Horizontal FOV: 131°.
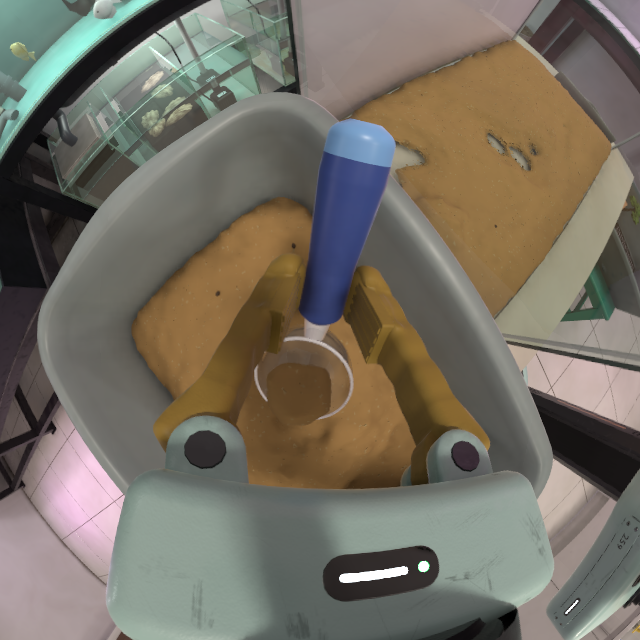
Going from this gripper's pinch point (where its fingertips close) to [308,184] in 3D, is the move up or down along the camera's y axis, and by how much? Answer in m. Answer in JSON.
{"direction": "up", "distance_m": 0.112}

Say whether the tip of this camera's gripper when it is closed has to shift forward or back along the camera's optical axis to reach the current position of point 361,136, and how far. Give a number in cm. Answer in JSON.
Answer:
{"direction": "back", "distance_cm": 5.8}

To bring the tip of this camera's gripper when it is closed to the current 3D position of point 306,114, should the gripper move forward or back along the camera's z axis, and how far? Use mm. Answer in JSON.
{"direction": "forward", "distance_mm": 33}

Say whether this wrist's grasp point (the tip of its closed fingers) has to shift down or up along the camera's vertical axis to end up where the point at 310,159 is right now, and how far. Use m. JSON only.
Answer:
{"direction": "up", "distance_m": 0.117}

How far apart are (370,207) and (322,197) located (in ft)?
0.058

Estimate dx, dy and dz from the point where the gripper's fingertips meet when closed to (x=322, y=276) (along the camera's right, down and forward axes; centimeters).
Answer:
(-0.1, -0.2, -1.9)

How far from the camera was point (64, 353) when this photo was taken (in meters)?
0.199

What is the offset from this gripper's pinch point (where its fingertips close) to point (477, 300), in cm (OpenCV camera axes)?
(10.6, 0.3, 3.7)

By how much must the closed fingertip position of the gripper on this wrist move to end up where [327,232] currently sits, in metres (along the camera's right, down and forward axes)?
(0.001, -0.017, -0.033)

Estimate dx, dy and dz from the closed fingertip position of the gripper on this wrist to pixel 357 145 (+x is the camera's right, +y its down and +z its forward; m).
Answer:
(0.010, -0.040, -0.056)

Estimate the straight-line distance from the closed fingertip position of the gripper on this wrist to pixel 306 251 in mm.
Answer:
167

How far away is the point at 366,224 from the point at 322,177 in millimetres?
24

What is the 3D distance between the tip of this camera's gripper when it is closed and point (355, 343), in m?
0.158

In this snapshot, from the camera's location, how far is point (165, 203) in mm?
199

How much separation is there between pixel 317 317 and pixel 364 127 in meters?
0.082

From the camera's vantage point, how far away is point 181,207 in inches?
8.46

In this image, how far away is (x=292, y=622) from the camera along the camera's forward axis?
2.2cm

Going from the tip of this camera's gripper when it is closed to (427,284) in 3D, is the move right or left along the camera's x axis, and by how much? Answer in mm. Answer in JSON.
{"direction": "right", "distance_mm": 76}

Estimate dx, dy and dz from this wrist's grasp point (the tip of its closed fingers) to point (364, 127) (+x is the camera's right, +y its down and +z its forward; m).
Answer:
(0.012, -0.047, -0.058)

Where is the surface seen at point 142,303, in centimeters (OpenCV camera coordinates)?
(-21.1, -2.0, 28.8)
